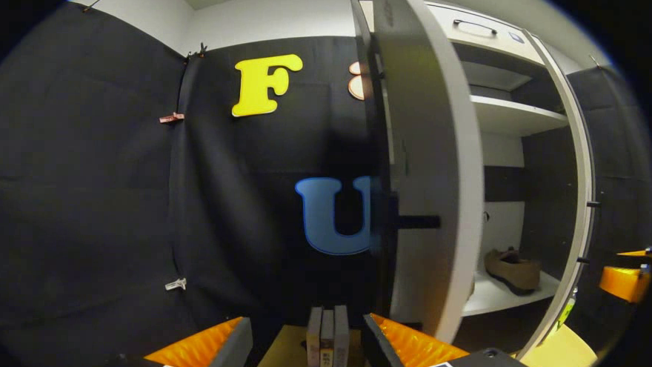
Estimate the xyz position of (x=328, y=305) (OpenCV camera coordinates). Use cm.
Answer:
(2.0, 54.6, 82.8)

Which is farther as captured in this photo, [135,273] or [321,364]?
[135,273]

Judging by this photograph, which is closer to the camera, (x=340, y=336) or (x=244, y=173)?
(x=340, y=336)

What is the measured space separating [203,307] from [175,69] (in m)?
1.17

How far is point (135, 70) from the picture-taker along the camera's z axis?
556 millimetres

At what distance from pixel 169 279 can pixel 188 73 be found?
99.3 centimetres

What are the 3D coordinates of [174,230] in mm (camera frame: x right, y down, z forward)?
(-563, 185, 736)

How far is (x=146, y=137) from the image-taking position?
64.5 cm

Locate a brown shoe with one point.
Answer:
(513,270)

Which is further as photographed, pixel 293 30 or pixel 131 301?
pixel 293 30

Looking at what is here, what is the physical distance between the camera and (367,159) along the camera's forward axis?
33.01 inches

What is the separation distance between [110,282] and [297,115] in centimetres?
91.2

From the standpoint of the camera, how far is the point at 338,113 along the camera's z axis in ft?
2.81

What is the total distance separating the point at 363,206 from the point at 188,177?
2.180 ft

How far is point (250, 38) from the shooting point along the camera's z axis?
884 millimetres

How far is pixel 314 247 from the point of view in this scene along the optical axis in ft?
2.75

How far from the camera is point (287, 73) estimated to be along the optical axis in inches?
34.38

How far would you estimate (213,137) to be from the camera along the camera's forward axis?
32.46 inches
